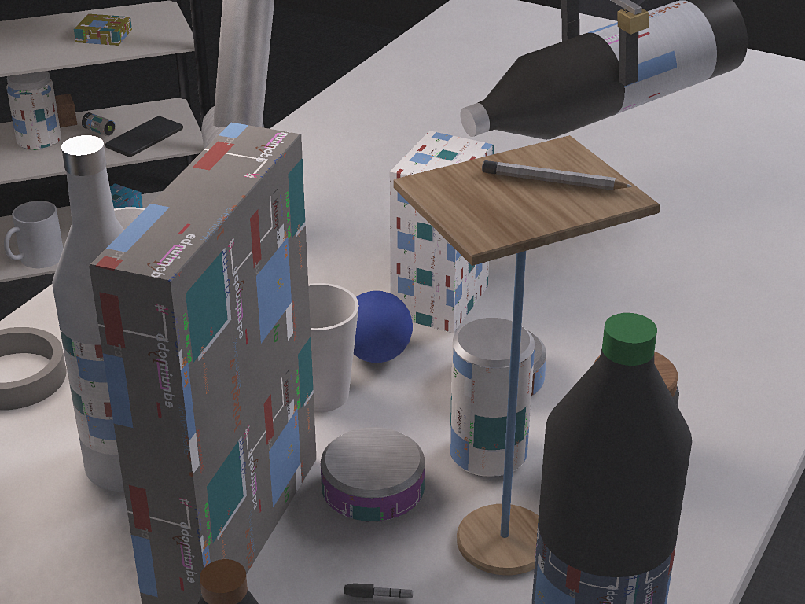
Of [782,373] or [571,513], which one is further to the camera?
[782,373]

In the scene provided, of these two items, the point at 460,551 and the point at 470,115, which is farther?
the point at 470,115

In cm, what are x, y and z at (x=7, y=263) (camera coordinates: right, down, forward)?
(-79.0, -7.8, 271.6)

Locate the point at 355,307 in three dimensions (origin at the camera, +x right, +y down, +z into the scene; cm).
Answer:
(-4.0, 0.4, 116.8)

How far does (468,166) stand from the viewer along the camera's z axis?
3.010ft

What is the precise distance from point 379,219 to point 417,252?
217 mm

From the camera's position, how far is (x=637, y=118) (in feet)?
5.495

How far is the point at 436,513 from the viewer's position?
1.098 metres

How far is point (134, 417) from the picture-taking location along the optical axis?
89.5 centimetres

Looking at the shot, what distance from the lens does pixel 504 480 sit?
103.2cm

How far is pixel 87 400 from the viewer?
1.070m

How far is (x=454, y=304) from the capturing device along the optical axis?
1284mm

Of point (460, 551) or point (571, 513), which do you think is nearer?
point (571, 513)

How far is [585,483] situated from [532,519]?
29.4 centimetres

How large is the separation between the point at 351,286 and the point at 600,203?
0.525 metres

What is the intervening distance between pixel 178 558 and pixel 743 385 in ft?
1.818

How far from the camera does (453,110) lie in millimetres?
1692
